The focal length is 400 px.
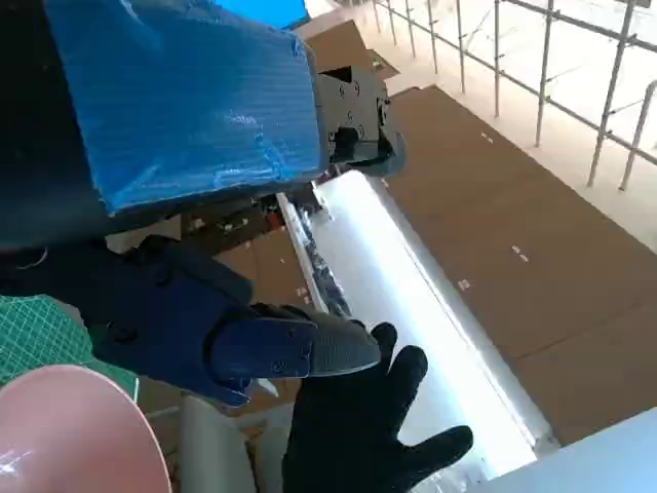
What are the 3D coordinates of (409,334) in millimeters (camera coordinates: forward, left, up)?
(2170, -441, -459)

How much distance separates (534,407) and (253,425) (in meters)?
1.12

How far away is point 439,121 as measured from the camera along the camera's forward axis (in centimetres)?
299.1

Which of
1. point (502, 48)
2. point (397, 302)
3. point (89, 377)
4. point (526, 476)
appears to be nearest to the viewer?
point (89, 377)

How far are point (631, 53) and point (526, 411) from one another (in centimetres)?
226.8

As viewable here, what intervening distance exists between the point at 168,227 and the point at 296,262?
3.281ft

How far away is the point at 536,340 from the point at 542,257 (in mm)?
465

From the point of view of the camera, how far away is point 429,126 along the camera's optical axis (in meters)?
2.99

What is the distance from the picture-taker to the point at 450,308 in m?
2.02

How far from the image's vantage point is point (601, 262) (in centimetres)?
187.5

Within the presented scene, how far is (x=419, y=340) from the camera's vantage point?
6.976 ft

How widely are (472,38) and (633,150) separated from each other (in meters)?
1.75

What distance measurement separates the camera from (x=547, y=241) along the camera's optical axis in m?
2.04

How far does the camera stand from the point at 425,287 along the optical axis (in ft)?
7.55

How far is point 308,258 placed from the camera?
2.60 m

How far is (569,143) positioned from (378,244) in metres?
1.56

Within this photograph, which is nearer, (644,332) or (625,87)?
(644,332)

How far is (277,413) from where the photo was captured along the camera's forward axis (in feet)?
4.89

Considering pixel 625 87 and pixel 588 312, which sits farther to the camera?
pixel 625 87

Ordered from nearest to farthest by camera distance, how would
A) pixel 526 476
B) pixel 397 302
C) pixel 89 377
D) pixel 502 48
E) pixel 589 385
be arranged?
pixel 89 377 < pixel 526 476 < pixel 589 385 < pixel 397 302 < pixel 502 48

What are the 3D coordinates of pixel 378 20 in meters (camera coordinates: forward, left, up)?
(4.822, -0.615, 2.763)

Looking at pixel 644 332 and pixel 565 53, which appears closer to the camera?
pixel 644 332

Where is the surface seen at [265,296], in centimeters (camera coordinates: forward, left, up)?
(226.2, 34.7, -26.4)
